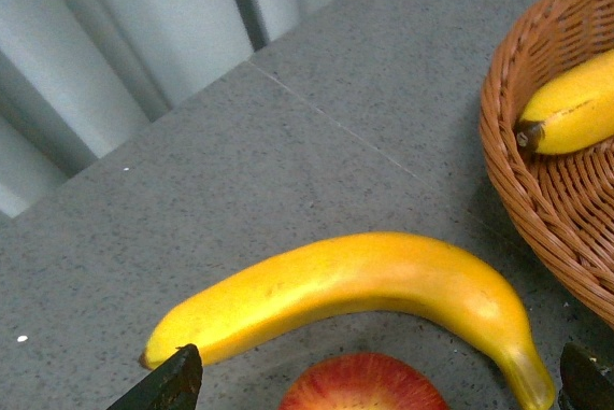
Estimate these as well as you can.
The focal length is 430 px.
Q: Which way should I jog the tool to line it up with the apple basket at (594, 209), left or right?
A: right
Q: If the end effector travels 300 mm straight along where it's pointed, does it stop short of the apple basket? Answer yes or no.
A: No.
